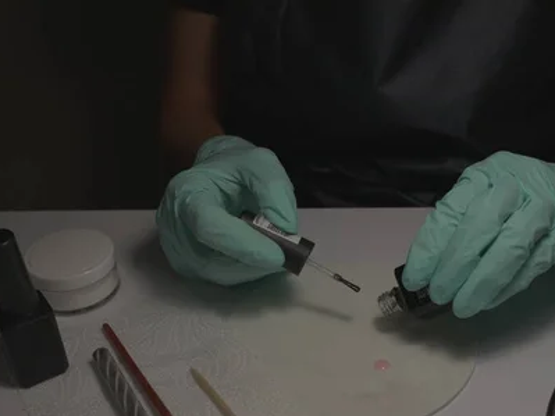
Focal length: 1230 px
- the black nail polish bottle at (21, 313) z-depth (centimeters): 69.1
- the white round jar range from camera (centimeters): 74.8
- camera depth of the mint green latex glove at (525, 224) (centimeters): 70.8
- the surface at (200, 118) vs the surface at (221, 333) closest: surface at (221, 333)
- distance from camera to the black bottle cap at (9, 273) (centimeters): 67.1
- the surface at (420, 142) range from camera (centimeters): 87.1
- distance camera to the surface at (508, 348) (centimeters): 73.4
